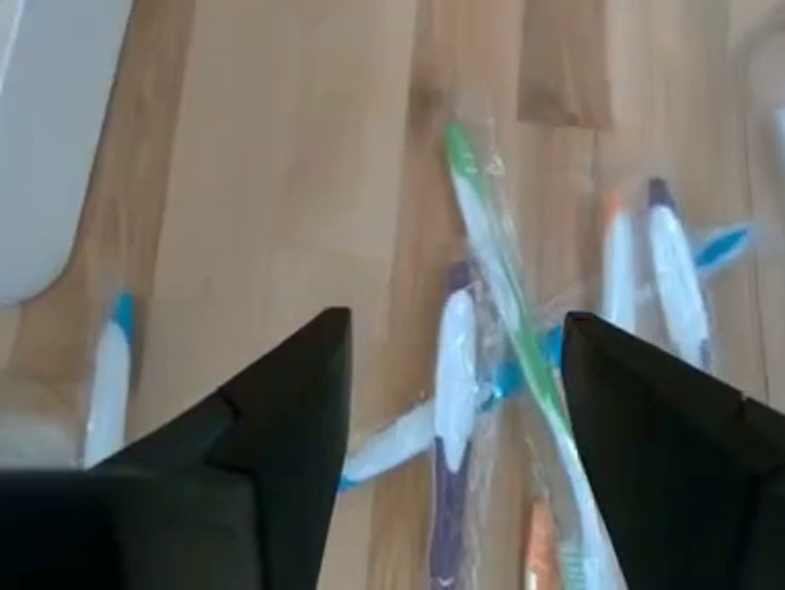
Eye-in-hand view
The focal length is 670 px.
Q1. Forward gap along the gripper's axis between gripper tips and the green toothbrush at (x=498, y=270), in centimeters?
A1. roughly 13.4 centimeters

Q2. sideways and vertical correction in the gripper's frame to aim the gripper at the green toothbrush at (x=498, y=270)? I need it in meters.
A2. right 0.027 meters, down 0.050 meters

